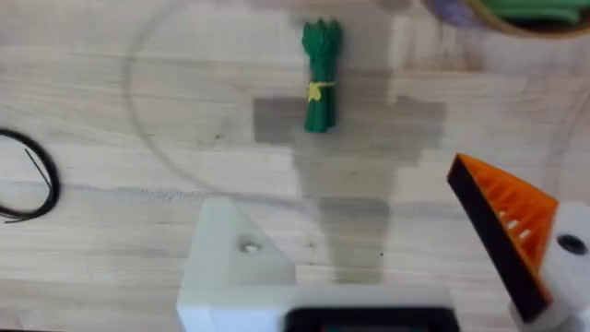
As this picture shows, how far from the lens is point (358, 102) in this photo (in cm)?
32.8

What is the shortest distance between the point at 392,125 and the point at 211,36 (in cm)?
19.4

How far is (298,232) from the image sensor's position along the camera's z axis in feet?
1.197

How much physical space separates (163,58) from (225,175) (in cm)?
12.8

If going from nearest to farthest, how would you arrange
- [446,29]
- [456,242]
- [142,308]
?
[446,29] < [456,242] < [142,308]

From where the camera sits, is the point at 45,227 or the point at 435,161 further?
the point at 45,227

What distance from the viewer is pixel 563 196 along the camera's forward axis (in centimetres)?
34.5

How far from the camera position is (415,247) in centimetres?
36.6

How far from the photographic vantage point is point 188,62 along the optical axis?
1.058 feet

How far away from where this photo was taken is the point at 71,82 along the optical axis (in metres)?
0.330

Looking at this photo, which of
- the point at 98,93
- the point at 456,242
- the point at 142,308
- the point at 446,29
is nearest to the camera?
the point at 446,29

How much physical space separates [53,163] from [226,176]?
0.599 ft

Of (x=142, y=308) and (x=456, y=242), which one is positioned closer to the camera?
(x=456, y=242)

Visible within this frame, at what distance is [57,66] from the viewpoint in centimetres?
32.7

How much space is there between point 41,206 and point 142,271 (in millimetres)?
128

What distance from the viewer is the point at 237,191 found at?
1.163 feet

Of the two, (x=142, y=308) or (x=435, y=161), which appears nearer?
(x=435, y=161)

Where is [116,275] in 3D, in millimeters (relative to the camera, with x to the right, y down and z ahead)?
(-202, 122, 386)

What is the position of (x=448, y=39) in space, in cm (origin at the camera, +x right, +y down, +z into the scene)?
(14.4, -12.0, 31.0)

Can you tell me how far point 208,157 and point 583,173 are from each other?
37.9cm

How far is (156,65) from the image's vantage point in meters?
0.324

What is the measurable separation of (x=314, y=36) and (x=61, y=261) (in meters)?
0.371

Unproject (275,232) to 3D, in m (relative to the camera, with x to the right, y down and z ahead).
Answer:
(-0.019, 0.069, 0.366)
